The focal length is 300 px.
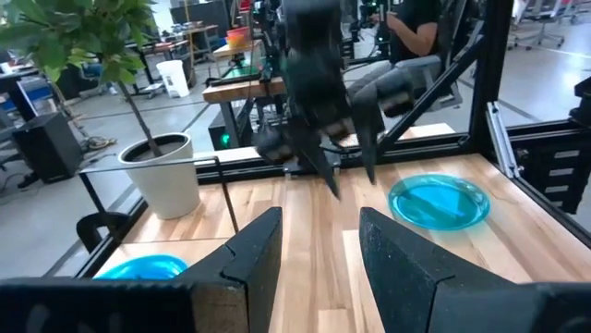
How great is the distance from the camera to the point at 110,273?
40.0cm

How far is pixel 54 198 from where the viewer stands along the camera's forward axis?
2720mm

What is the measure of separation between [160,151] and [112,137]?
3921 millimetres

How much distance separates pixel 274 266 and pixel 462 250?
1.362ft

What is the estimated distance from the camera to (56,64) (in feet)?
1.34

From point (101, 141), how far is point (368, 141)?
4.08 m

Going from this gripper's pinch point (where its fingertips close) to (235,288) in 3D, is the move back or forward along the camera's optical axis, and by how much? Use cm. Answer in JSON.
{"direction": "back", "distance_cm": 5.7}

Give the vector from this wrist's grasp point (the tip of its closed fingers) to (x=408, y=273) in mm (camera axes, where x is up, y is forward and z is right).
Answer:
(-5, -40, 16)

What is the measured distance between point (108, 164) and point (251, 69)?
85.81 inches

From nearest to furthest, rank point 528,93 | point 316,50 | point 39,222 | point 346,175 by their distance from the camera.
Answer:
point 316,50 → point 346,175 → point 39,222 → point 528,93

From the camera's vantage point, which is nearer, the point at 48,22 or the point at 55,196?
the point at 48,22

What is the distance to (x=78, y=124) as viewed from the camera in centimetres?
403.3

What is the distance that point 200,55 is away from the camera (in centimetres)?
528.1

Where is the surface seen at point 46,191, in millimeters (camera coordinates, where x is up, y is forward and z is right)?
(-218, 2869, -2433)

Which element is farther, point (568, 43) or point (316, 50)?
point (568, 43)

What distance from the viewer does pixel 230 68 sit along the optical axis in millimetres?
2068

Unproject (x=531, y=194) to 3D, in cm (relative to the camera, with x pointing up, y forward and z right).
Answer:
(-4.2, 49.4, 39.1)

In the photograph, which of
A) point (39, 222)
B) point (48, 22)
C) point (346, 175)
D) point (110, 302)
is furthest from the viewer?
point (39, 222)

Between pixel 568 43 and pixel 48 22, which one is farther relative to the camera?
pixel 568 43

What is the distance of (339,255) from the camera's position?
17.44 inches

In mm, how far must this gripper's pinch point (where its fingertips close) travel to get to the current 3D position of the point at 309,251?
368

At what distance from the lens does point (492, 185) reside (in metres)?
0.53

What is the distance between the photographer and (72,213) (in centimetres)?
242.9

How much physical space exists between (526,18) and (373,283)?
6423 millimetres

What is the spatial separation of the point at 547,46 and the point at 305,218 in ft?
18.94

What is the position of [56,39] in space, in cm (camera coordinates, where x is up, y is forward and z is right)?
(17.1, 38.9, -31.7)

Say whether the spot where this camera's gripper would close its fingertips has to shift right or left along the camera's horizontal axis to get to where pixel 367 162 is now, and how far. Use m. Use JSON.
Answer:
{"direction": "right", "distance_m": 0.066}
